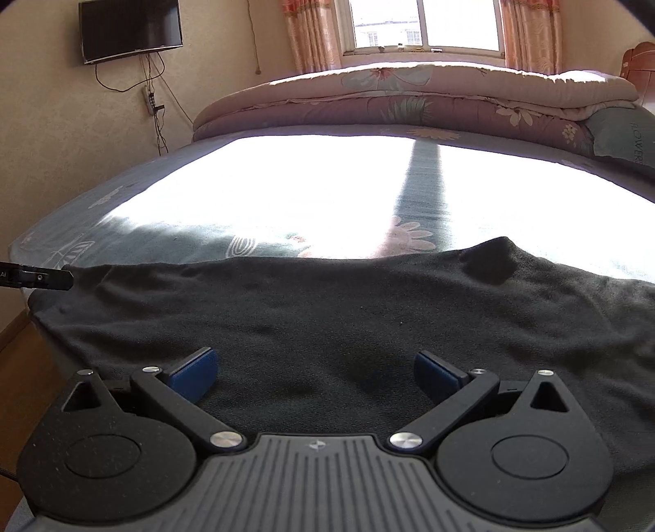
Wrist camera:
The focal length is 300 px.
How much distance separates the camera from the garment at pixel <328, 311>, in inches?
Depth: 8.4 inches.
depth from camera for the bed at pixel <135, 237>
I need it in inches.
It's roughly 15.9 inches from the lens.
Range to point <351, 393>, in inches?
Point <351, 393> sits about 6.4 inches away.
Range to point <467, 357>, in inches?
Roughly 6.6 inches.
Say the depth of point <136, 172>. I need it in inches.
I'd estimate 34.8 inches.
